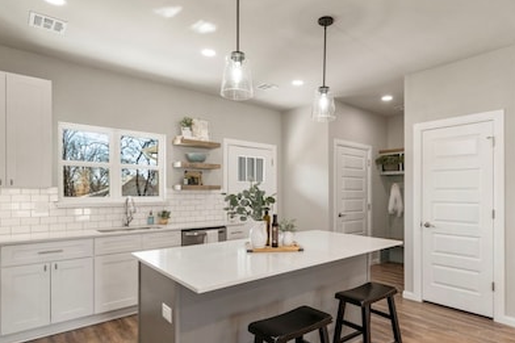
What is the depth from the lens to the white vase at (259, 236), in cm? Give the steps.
Edges: (258, 221), (258, 248)
Physical span across the view ≈ 20.7 cm
Apparent span = 248 − 221 = 27 px
Focal length ≈ 340 px
Depth = focal length × physical span ÷ apparent span = 340 × 20.7 ÷ 27 = 260.7 cm
